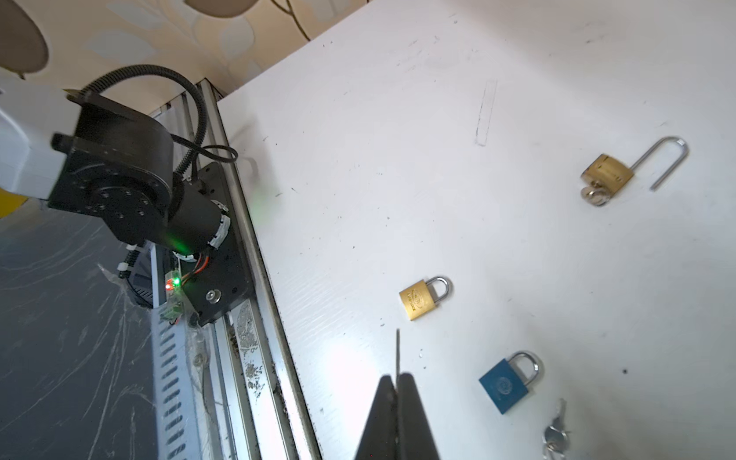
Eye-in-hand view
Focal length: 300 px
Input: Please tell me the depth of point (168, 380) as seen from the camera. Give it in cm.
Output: about 30.5 centimetres
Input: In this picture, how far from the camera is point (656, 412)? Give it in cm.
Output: about 17.2 centimetres
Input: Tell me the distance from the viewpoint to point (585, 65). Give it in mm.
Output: about 294 millimetres
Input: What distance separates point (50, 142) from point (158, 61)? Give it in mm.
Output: about 361 millimetres
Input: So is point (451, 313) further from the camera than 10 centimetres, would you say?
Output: yes
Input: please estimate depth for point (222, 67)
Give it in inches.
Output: about 21.3 inches
